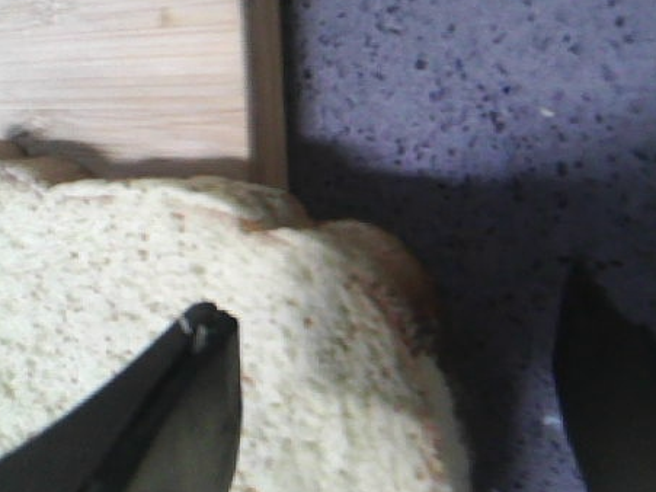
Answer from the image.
Image up/down needed from the gripper axis for the cutting board at <99, 9>: up
the bread at <70, 265> axial distance ahead of gripper (centimetres): 5.3
the cutting board at <99, 9> axial distance ahead of gripper (centimetres): 8.5
side offset from the gripper to the bread at <70, 265> (centimetres): 7.7 to the left
required lateral move for the cutting board at <99, 9>: left
